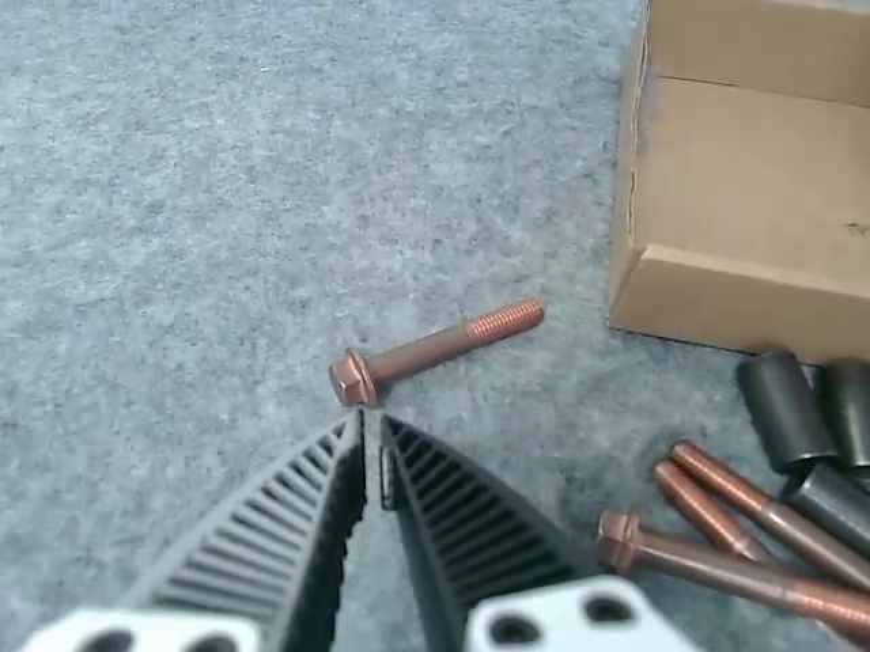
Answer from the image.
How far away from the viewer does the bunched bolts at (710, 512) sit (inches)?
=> 6.6in.
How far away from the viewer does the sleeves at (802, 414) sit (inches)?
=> 6.9in.
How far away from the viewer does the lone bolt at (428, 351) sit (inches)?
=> 7.5in.
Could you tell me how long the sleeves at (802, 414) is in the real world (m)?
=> 0.033m.
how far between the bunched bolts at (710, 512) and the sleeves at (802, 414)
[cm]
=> 4.0cm.
